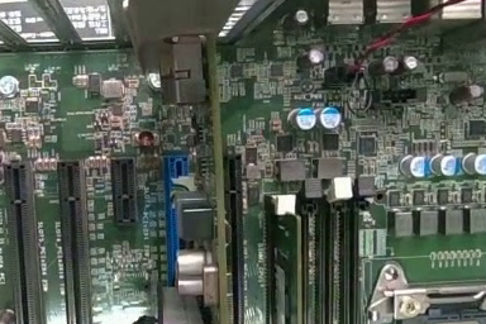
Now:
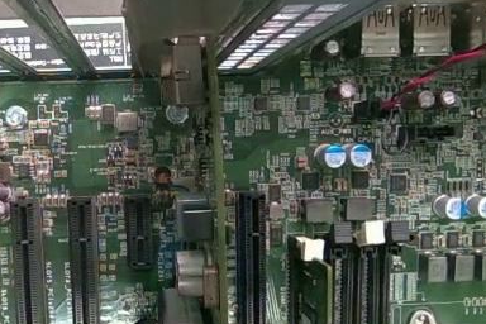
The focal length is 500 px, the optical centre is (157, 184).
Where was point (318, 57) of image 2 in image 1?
[289, 27]
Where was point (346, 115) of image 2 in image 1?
[317, 81]
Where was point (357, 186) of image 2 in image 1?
[328, 148]
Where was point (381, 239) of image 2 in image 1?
[349, 194]
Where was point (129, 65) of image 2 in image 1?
[113, 36]
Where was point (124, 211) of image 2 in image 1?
[111, 174]
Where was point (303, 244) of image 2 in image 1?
[276, 200]
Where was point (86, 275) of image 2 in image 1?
[76, 232]
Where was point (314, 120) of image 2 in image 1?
[287, 86]
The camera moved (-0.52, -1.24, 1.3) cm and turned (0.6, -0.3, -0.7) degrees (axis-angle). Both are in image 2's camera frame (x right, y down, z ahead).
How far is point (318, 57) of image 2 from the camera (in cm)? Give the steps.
Same point in image 1: (289, 27)
Lens distortion: small
Without the rotation = (289, 27) rotated by (-0.6, 0.3, 0.7) degrees = (293, 34)
Disparity in x = 293 - 318 = -25 px
Pixels from centre = 293 - 157 = 136 px
Depth = (focal length × move right - pixels from centre × move ahead) / disparity = (500 × (-0.52) - 136 × 1.3) / (-25) = (-260 - 176.8) / (-25) = -436.8 / (-25) = 17.5 cm
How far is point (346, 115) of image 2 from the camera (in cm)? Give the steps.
Same point in image 1: (317, 81)
Lens distortion: small
Without the rotation = (317, 81) rotated by (-0.6, 0.3, 0.7) degrees = (321, 88)
Disparity in y = 88 - 115 = -27 px
Pixels from centre = 88 - 184 = -96 px
Depth = (focal length × move down - pixels from centre × move ahead) / disparity = (500 × (-1.24) - (-96) × 1.3) / (-27) = (-620 - (-124.8)) / (-27) = -495.2 / (-27) = 18.3 cm
